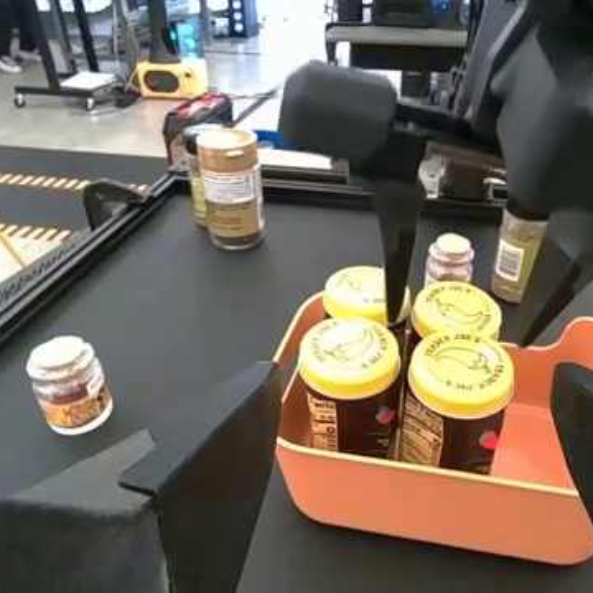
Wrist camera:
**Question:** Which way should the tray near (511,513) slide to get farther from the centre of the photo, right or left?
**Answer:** Right.

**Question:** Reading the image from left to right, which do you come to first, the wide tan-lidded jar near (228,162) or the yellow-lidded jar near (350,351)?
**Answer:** The wide tan-lidded jar.

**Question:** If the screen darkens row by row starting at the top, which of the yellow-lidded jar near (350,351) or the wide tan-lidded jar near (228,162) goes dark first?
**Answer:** The wide tan-lidded jar.

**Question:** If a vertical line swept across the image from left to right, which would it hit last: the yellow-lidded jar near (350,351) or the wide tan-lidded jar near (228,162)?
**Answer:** The yellow-lidded jar.

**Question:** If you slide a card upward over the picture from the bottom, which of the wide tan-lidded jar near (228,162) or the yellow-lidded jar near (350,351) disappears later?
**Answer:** The wide tan-lidded jar.

